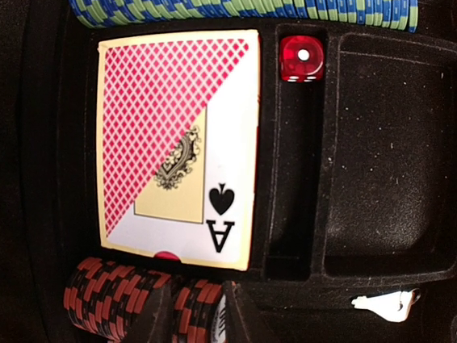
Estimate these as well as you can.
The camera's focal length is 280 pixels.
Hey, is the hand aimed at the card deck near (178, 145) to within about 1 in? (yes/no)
No.
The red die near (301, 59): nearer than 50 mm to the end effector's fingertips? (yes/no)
No.
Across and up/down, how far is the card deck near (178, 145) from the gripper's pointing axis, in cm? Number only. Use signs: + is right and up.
(-0.7, 4.7)
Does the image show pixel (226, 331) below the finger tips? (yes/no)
Yes.
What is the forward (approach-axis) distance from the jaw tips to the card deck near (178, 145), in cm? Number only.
3.1
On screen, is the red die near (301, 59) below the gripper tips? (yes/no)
No.
